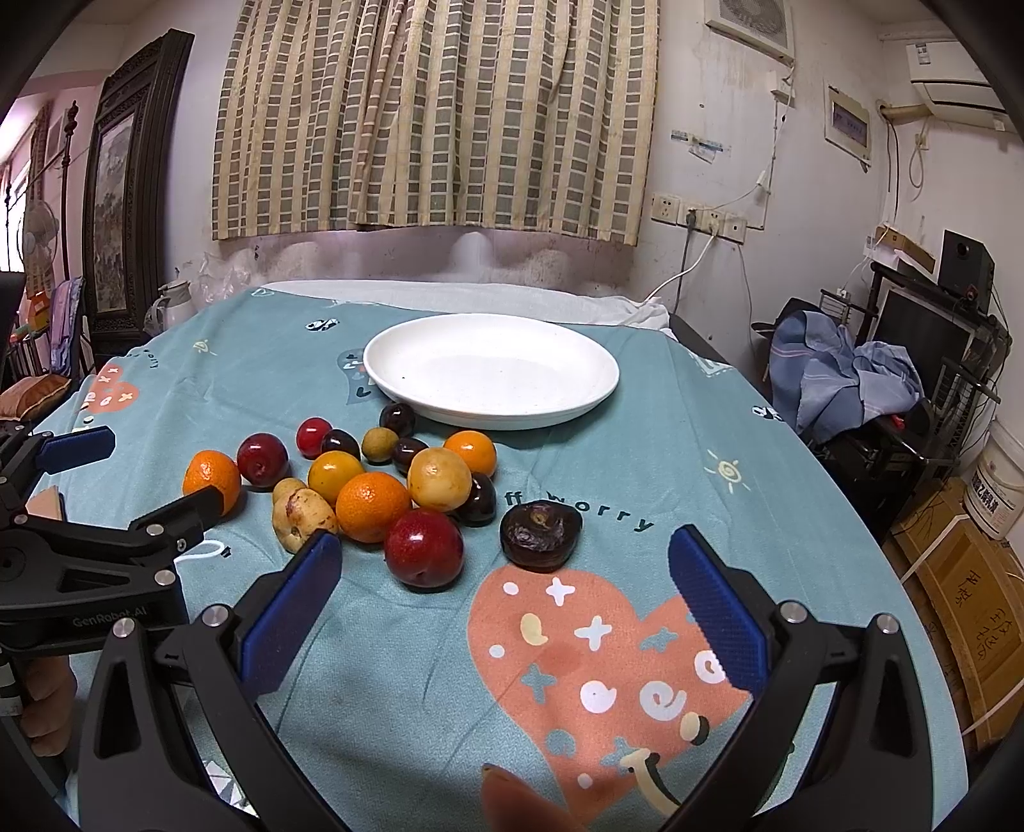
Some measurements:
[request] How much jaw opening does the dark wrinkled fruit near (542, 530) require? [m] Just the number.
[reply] 0.043
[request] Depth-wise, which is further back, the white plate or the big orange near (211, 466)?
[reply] white plate
